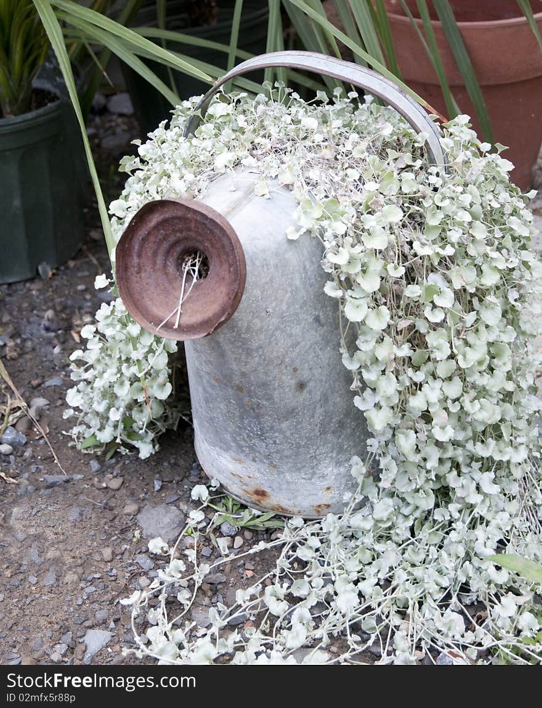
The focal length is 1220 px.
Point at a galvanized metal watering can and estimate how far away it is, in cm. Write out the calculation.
Location: (257, 324)
Opposite edges: (243, 62), (268, 508)
Apparent size = sqrt((268 - 243)**2 + (508 - 62)**2) = 447 px
Real size ~ 35.6 cm
Distance = focal length * real size / apparent size = 1220 * 35.6 / 447 = 97.2 cm
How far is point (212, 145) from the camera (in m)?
1.03
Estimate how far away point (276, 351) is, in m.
0.98
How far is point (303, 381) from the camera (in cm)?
99.4
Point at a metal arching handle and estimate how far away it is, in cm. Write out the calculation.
Location: (342, 74)
Opposite edges: (218, 79), (435, 125)
Apparent size = sqrt((435 - 218)**2 + (125 - 79)**2) = 222 px
Real size ~ 17.5 cm
Distance = focal length * real size / apparent size = 1220 * 17.5 / 222 = 96.2 cm
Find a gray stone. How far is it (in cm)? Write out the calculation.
Location: (161, 522)
Opposite edges: (137, 517), (183, 525)
Apparent size = sqrt((183 - 137)**2 + (525 - 517)**2) = 47 px
Real size ~ 4.2 cm
Distance = focal length * real size / apparent size = 1220 * 4.2 / 47 = 109.0 cm
